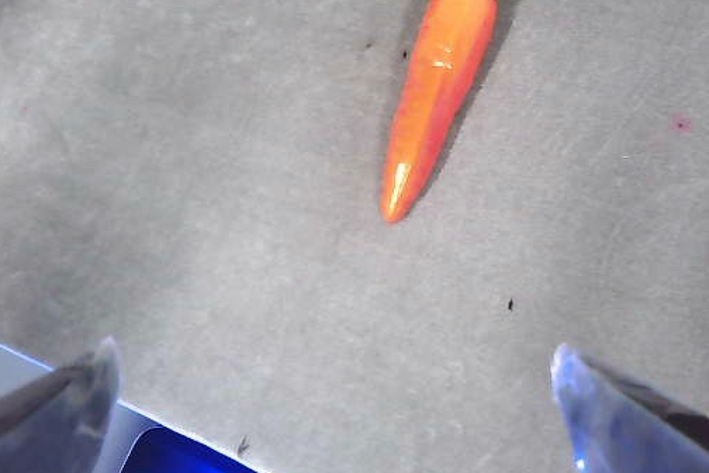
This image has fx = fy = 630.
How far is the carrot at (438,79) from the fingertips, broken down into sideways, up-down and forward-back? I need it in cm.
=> right: 5.3, up: 2.9 and forward: 23.9
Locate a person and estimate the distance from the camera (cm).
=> No person in this image.
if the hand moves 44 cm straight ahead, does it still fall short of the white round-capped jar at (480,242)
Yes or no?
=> No white round-capped jar in view.
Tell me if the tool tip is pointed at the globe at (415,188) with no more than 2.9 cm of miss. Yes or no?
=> No globe in this image.
